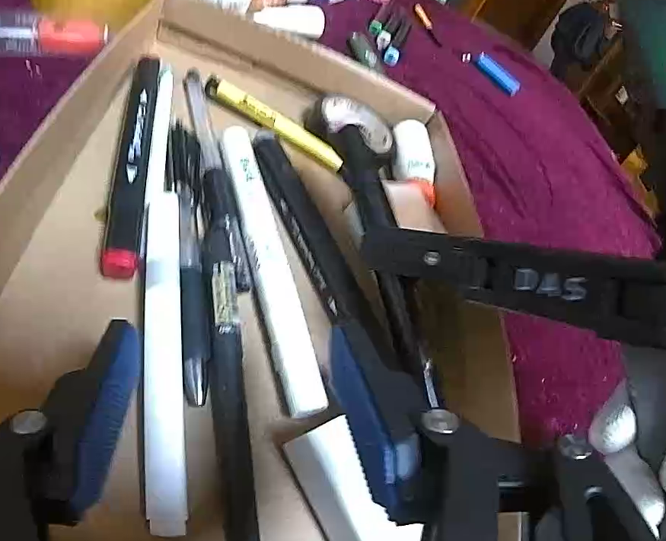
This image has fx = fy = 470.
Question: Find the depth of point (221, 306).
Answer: Roughly 164 mm.

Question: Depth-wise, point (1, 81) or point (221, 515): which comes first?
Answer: Point (221, 515) is the nearer one.

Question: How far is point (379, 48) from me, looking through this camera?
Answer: It's 427 mm away.

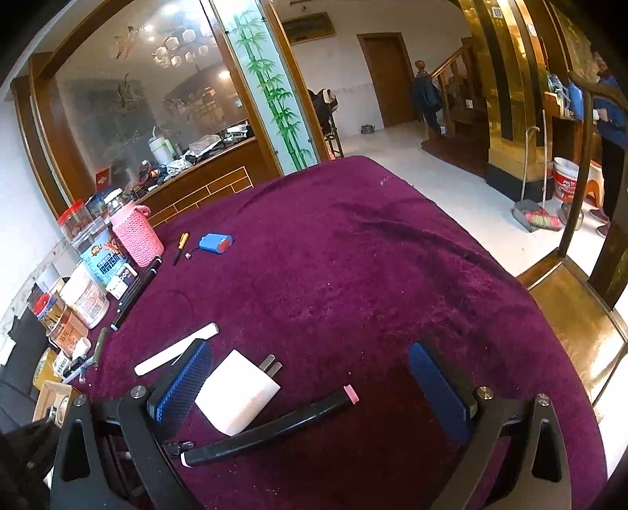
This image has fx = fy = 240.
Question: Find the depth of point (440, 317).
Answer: Roughly 170 mm.

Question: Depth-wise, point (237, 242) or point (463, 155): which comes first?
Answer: Point (237, 242) is the nearer one.

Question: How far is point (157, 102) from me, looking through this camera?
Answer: It's 846 mm away.

